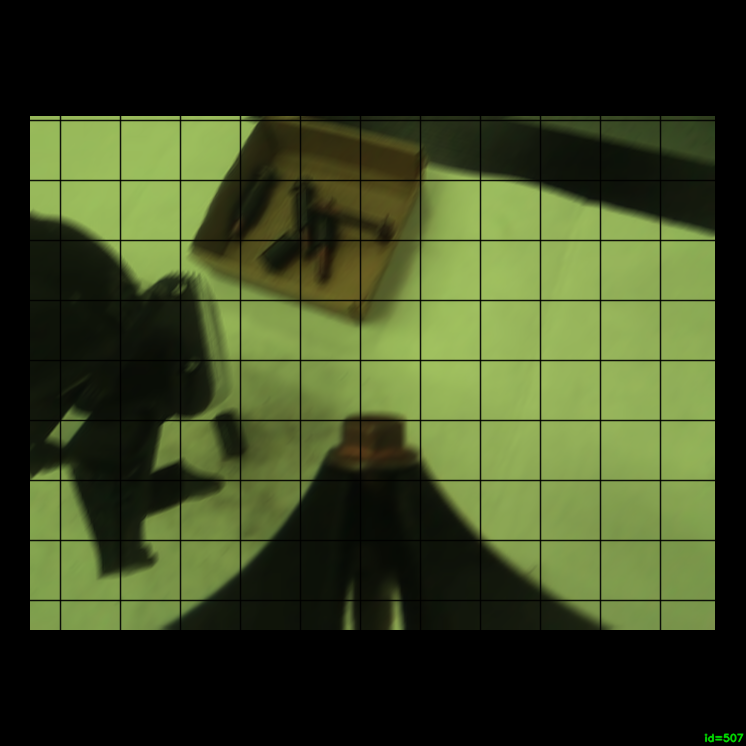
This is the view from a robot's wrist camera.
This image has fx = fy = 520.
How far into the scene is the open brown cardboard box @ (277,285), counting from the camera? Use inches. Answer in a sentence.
Measured from the camera, the open brown cardboard box @ (277,285) is 16.7 inches away.

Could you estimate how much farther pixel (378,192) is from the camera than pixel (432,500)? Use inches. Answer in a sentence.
The extra depth of pixel (378,192) over pixel (432,500) is 15.3 inches.

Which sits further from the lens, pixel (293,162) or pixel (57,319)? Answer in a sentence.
Of pixel (57,319) and pixel (293,162), the one farther from the camera is pixel (293,162).

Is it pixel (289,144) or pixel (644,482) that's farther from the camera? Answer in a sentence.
Comparing pixel (289,144) with pixel (644,482), the object at greater depth is pixel (289,144).

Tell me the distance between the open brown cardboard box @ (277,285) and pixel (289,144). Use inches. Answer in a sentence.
The direct distance between the open brown cardboard box @ (277,285) and pixel (289,144) works out to 6.4 inches.

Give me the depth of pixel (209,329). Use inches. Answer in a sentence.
Pixel (209,329) appears at a camera distance of 10.1 inches.

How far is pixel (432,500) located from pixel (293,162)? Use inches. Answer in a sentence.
As the crow flies, pixel (432,500) to pixel (293,162) is 18.4 inches.

